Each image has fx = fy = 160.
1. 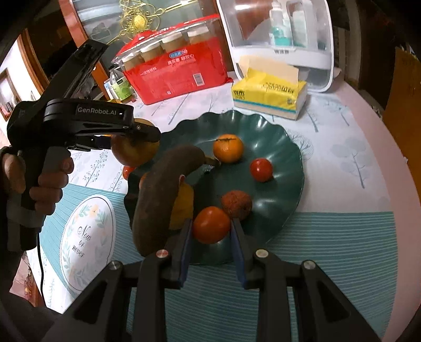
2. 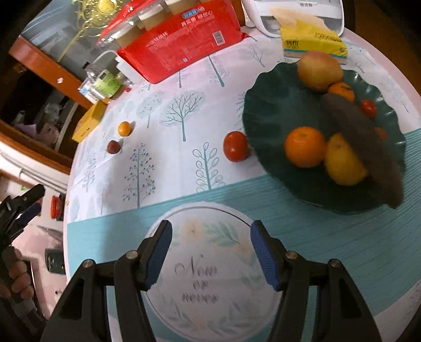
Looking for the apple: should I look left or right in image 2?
right
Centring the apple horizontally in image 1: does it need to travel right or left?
right
